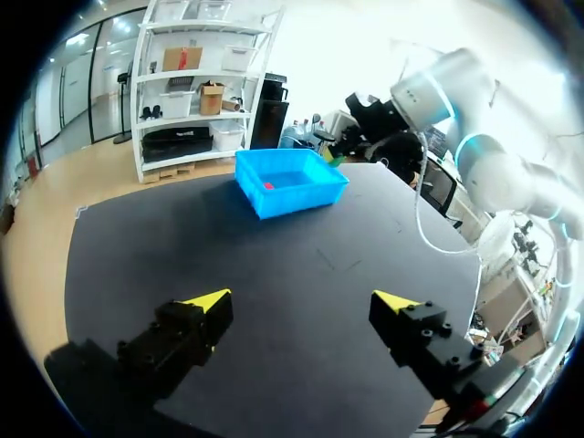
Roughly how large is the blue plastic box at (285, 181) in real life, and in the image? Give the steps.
True size ≈ 25.3 cm
Edges: (239, 185), (347, 178)
Apparent size = √((347 - 239)² + (185 - 178)²) = 108 px
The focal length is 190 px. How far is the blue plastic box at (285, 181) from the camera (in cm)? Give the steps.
Depth = focal length · true size / apparent size = 190 · 25.3 / 108 = 44.5 cm
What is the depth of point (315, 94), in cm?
214.4
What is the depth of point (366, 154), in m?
2.967
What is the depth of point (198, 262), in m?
0.265
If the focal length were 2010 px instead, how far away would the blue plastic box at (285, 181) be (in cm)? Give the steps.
Depth = focal length · true size / apparent size = 2010 · 25.3 / 108 = 470.9 cm
